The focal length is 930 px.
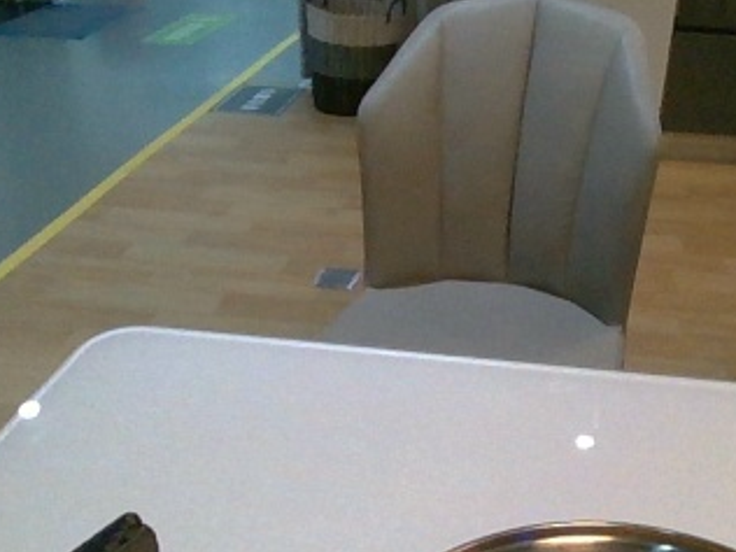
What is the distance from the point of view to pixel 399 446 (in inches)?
28.08

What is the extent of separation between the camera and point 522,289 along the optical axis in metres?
1.615

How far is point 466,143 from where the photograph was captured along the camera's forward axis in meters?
1.510

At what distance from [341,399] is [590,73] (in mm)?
802

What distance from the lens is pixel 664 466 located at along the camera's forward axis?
67.8 centimetres

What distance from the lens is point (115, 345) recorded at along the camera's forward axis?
86.5cm

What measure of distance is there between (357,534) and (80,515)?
0.635 feet

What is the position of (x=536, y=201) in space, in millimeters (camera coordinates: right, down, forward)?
(276, -120, 1511)

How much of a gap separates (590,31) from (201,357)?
2.695ft

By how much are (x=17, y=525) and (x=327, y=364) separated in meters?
0.289

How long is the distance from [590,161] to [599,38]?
0.183 m

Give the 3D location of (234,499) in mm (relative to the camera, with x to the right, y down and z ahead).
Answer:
(-94, 159, 661)

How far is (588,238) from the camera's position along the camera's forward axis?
1.477 meters

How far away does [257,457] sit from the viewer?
27.70 inches

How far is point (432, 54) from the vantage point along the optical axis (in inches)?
57.33

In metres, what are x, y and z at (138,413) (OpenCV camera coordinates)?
(-0.184, 0.112, 0.764)

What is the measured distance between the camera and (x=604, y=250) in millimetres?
1450

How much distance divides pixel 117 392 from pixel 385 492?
264 mm
